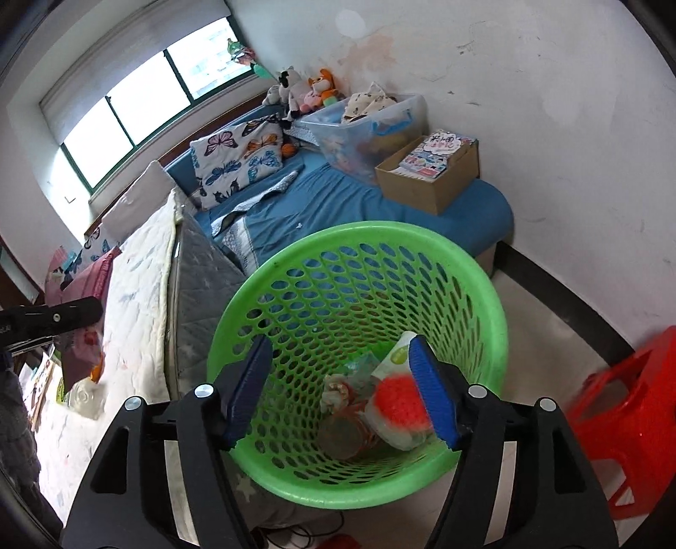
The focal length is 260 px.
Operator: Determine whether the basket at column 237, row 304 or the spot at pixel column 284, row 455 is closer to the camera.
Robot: the spot at pixel column 284, row 455
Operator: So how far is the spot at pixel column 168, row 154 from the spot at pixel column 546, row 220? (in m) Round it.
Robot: 2.24 meters
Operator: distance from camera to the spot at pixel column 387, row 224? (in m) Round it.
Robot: 0.27 meters
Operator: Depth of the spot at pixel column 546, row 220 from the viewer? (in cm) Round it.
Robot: 55 centimeters
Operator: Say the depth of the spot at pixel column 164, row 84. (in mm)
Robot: 1482 millimeters
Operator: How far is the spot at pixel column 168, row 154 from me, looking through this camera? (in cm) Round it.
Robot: 151 centimeters
